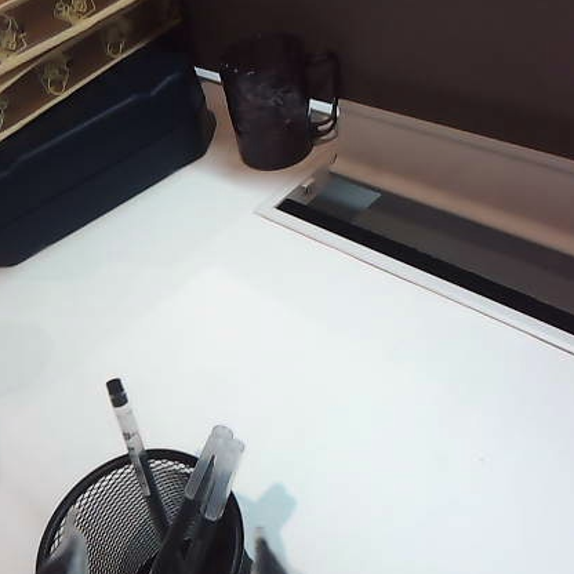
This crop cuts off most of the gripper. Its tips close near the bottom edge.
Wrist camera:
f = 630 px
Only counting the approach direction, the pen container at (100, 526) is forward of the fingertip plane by 13.9 cm.
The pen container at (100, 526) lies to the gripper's left.
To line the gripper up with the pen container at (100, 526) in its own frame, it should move 5.4 cm left and 16.7 cm down.
